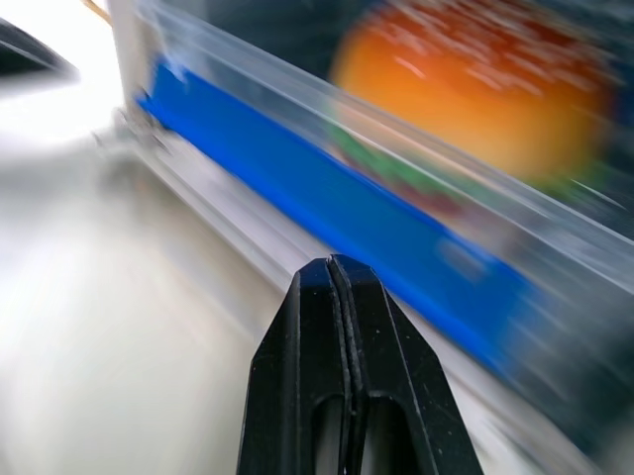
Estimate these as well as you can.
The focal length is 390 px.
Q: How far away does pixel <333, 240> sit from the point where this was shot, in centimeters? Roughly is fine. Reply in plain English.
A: The depth of pixel <333, 240> is 14 cm.
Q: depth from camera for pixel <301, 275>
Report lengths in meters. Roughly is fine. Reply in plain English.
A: Seen from the camera, pixel <301, 275> lies at a depth of 0.08 m.
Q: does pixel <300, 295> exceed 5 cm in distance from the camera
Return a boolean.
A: True
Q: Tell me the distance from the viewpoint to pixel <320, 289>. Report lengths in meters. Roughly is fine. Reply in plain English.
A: Looking through the camera, pixel <320, 289> is about 0.08 m away.
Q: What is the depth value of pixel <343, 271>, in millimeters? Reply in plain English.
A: In this image, the depth of pixel <343, 271> is roughly 81 mm.
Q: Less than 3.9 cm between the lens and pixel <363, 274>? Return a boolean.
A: False
